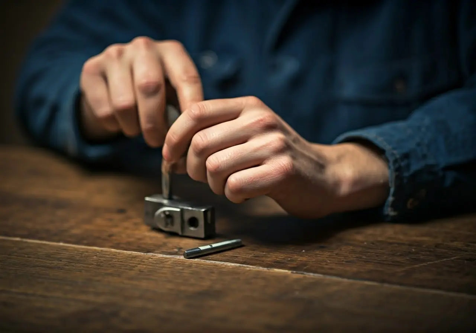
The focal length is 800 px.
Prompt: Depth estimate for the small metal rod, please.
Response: About 522 millimeters.

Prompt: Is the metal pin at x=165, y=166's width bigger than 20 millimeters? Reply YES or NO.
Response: NO.

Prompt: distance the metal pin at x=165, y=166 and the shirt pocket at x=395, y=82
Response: About 290 millimeters.

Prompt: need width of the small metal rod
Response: About 6 millimeters.

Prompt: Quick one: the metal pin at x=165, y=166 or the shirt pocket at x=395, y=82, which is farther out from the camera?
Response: The shirt pocket.

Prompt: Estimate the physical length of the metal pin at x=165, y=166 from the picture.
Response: About 67 millimeters.

